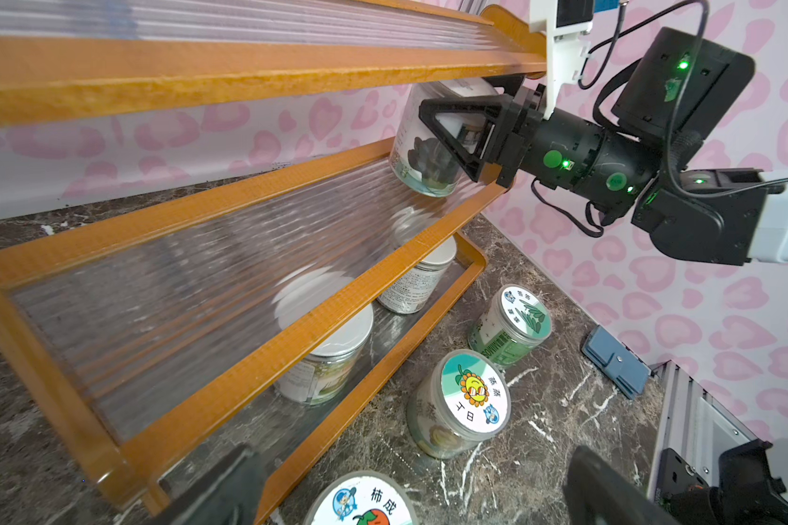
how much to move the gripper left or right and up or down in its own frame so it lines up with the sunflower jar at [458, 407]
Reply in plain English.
You'd move 4.3 cm right and 14.5 cm down.
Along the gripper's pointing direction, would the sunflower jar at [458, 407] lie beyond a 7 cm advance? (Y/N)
Y
